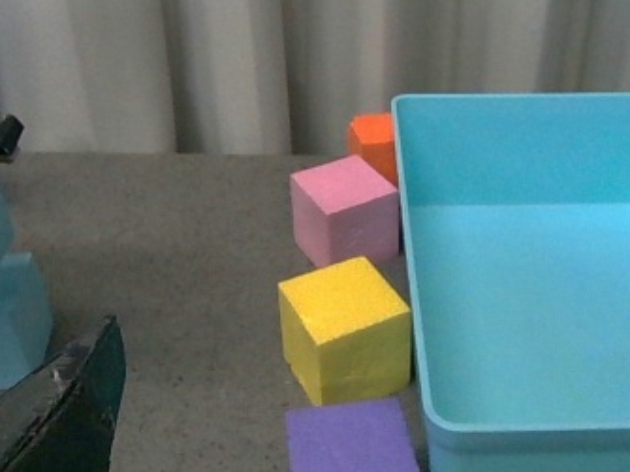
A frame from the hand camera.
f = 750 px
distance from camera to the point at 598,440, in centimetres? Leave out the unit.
32
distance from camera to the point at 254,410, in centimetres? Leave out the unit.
46
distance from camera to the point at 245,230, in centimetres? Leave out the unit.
61
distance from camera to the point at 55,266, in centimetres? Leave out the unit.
58
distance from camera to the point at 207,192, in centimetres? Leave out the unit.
66
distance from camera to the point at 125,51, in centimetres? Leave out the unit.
67
